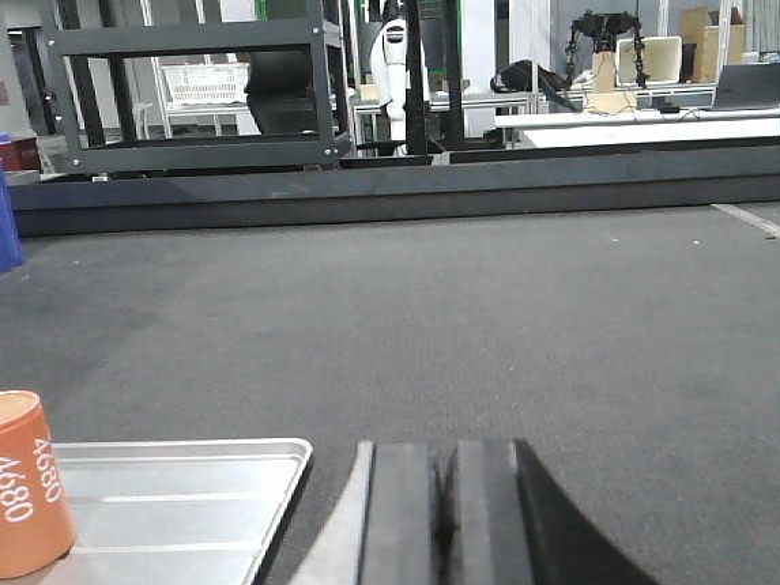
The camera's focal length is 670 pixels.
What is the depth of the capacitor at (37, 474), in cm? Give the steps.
Physical size: about 8.8 cm
Edge pixels: (37, 395), (37, 570)
Size in pixels = 570 - 395 = 175 px
Distance from the camera = focal length * physical size / size in pixels = 670 * 8.8 / 175 = 33.7 cm
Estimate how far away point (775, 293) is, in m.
0.656
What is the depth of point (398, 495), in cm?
9.4
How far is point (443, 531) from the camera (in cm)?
8.8
